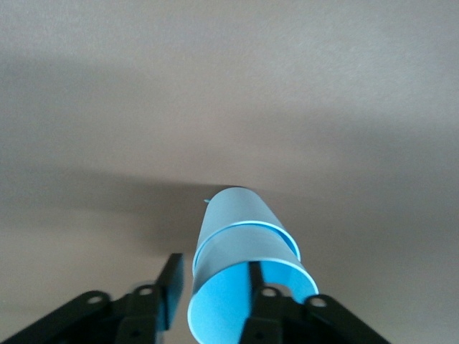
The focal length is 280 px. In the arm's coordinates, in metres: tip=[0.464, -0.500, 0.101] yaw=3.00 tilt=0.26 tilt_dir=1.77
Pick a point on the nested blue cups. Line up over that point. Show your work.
Nested blue cups: pixel (243, 269)
Going straight down, the gripper lands at: (214, 280)
Offset right in the picture ≈ 0.016 m
Offset up in the picture ≈ 0.012 m
Picture right, in the arm's axes = (cos(yaw), sin(yaw)) = (cos(3.00), sin(3.00)) = (-0.990, 0.141)
Picture up, in the arm's axes = (-sin(yaw), cos(yaw)) = (-0.141, -0.990)
Move = offset right * picture right + offset up * picture up = 0.016 * (-0.990, 0.141) + 0.012 * (-0.141, -0.990) = (-0.018, -0.010) m
Target = tip + move = (0.464, -0.500) + (-0.018, -0.010) = (0.446, -0.510) m
Length of the move = sqrt((-0.018)^2 + (-0.010)^2) = 0.021 m
Already lined up (within 0.02 m)? 0.021 >= 0.02, so no
